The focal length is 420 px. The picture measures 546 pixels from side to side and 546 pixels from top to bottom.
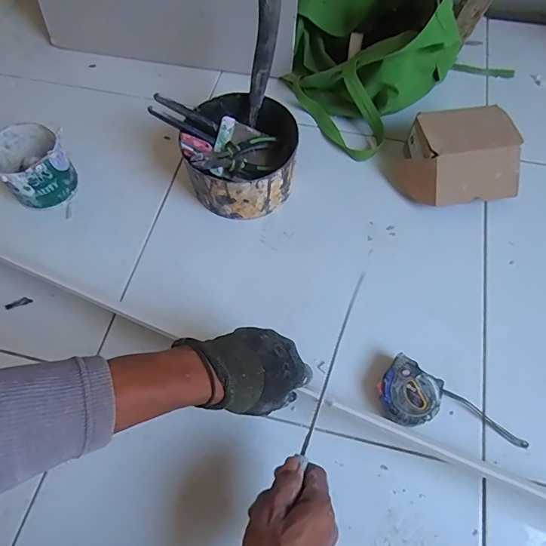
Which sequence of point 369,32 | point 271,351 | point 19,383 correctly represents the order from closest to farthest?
1. point 19,383
2. point 271,351
3. point 369,32

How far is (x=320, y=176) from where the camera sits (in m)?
0.678

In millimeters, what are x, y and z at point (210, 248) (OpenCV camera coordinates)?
(-95, -38, 647)

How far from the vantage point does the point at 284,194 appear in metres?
0.658

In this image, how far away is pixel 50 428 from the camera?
0.290m

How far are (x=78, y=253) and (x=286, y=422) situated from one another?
0.382m

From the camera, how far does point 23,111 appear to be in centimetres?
77.2

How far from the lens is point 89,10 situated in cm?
82.8

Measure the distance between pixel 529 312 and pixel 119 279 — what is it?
58.1 centimetres

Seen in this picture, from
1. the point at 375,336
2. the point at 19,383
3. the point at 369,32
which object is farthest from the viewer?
the point at 369,32

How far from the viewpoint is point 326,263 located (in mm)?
636

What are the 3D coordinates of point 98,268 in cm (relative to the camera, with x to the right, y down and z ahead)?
(-25.1, -0.7, 60.8)

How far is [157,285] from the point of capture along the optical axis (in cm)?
61.4

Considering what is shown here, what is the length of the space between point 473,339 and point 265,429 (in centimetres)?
30.3

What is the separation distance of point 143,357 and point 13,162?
484mm

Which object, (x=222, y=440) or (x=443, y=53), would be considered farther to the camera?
(x=443, y=53)

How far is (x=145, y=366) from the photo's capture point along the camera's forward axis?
0.358 m

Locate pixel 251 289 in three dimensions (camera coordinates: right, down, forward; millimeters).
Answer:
(-32, 25, 634)

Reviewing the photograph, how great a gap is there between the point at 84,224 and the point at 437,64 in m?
0.601

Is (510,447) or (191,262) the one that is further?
(191,262)

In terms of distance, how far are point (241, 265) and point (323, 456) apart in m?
0.289

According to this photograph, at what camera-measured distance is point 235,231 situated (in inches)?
25.79
